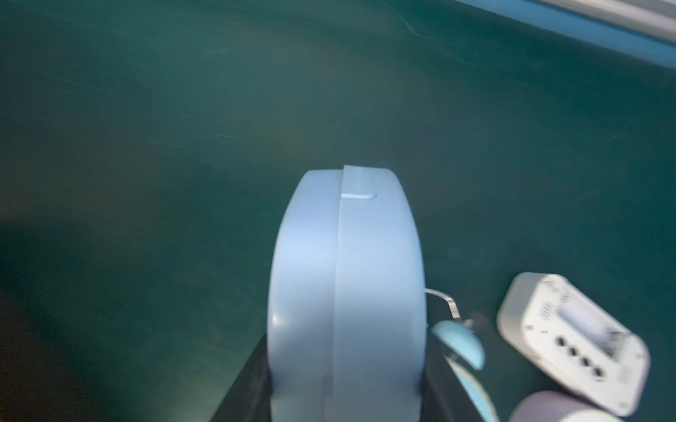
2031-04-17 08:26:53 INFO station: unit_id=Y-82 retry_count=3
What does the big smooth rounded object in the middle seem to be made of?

Smooth plastic

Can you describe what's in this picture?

A smooth pale blue rounded object is in front of the camera above a dark green surface, with a white device and a few other small items at the lower right.

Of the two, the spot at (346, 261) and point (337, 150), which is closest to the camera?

spot at (346, 261)

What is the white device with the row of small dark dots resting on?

It is resting on the dark green surface.

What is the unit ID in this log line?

Y-82

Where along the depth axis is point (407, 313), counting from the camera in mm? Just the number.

80

